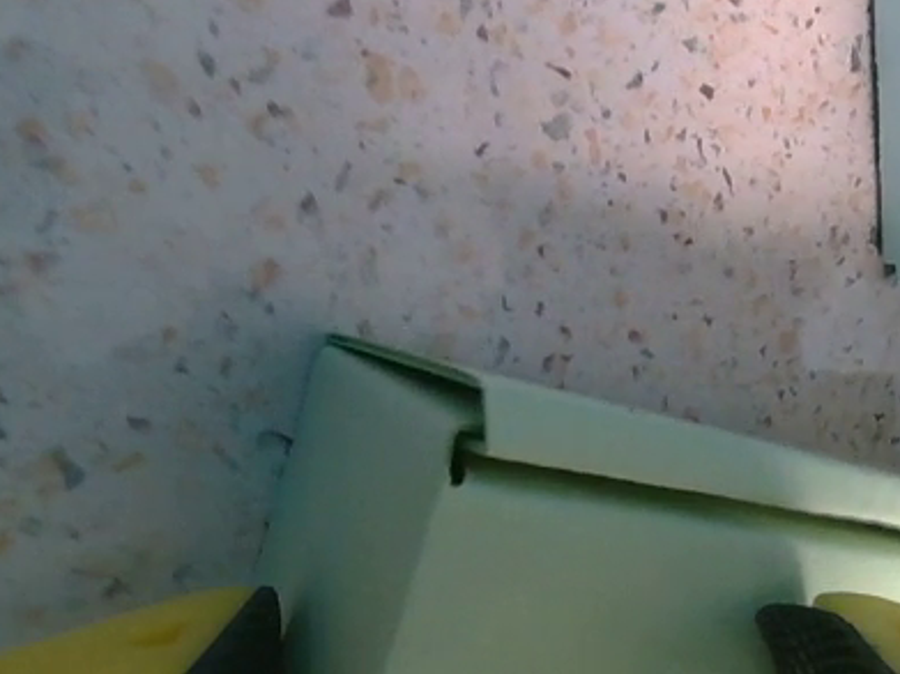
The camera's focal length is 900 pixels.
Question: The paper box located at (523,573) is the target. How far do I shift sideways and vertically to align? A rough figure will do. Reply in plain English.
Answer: Move the gripper 0 centimetres left and 2 centimetres up.

